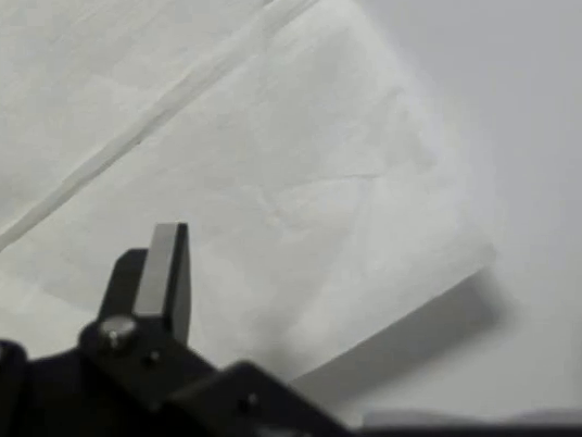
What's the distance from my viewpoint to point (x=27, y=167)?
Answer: approximately 9.2 inches
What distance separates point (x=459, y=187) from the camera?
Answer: approximately 8.0 inches
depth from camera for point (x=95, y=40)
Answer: approximately 8.3 inches
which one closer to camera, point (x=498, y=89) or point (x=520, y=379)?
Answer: point (x=498, y=89)
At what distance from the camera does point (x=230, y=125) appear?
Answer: approximately 8.0 inches
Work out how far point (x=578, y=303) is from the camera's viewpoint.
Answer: approximately 8.1 inches
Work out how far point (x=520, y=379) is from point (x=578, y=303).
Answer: approximately 1.1 inches
